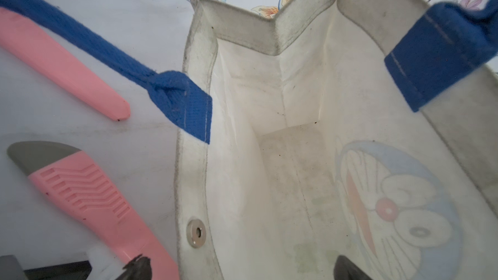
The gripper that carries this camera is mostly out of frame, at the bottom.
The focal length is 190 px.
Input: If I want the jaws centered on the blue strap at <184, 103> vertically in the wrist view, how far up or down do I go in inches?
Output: 2.6 up
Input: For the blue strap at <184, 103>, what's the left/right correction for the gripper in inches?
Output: 1.4 to the left
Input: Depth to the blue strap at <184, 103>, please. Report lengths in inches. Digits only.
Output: 4.4
